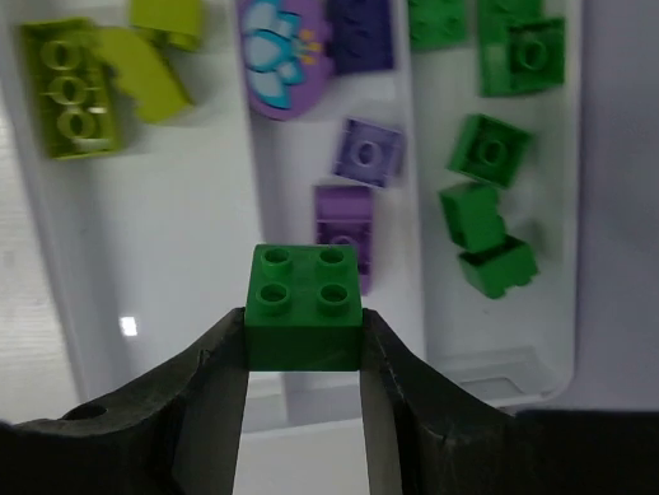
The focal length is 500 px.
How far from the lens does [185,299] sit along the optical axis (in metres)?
0.288

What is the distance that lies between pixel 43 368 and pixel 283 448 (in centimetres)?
15.4

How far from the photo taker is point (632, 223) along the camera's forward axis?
223 millimetres

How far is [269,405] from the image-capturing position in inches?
11.43

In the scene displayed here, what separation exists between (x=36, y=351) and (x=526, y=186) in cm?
30.3

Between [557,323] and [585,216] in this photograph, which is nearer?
[585,216]

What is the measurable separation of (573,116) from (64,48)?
0.250m

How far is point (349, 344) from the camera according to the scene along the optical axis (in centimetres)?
13.7

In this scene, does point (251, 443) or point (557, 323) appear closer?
point (557, 323)

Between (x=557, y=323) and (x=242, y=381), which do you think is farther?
(x=557, y=323)

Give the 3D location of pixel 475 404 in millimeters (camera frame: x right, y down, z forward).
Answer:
(23, 25, 79)

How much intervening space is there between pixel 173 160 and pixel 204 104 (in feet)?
0.112

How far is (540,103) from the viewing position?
10.79 inches

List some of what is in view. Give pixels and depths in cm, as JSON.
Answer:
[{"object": "dark green lego", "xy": [302, 292], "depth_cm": 14.6}, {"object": "white three-compartment tray", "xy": [159, 274], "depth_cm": 28.3}]

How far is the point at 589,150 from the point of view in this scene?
250mm

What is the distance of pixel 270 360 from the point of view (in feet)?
0.458

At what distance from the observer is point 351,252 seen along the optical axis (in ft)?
0.528

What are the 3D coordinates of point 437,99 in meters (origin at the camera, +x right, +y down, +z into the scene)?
(0.059, -0.081, 0.276)
